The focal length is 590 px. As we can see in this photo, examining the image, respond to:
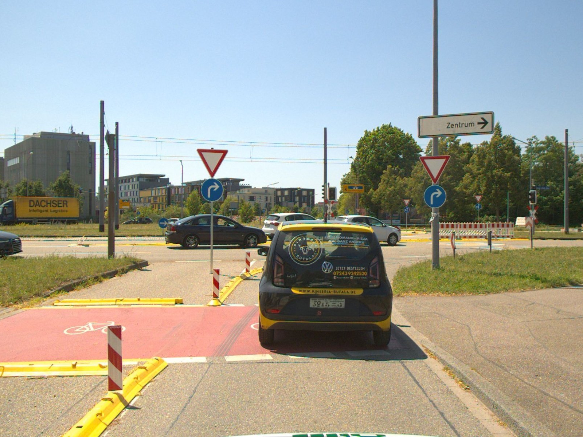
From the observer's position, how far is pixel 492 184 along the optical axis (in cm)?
6912

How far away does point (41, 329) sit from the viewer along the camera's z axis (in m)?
7.97

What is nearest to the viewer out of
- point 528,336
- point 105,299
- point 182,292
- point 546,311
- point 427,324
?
point 528,336

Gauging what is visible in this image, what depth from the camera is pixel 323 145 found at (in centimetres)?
5192

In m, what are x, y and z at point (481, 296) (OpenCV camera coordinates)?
(3.78, 1.48, 11.60)

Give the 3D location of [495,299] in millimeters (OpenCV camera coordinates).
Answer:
(3922, 1486, 11237)

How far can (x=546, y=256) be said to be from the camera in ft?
68.7

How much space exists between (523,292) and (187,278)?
7.76m

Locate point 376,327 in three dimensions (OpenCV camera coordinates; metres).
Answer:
(0.93, 1.14, 6.44)

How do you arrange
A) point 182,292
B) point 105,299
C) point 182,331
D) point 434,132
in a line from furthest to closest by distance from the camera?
1. point 434,132
2. point 182,292
3. point 105,299
4. point 182,331

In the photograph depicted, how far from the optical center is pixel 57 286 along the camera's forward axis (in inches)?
456

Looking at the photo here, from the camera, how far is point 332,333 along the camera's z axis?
6.40m

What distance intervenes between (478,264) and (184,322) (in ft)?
35.3

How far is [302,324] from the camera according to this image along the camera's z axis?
6.44 meters

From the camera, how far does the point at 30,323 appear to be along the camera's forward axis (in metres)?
8.36

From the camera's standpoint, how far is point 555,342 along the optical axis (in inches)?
270

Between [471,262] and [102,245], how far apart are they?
1694 cm

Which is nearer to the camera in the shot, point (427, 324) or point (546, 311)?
point (427, 324)

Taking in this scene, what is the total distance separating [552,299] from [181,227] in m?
17.9

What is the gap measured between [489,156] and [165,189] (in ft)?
196

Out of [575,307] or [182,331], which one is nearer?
[182,331]

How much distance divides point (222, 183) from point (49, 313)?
7581 mm

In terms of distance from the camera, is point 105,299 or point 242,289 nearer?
point 105,299
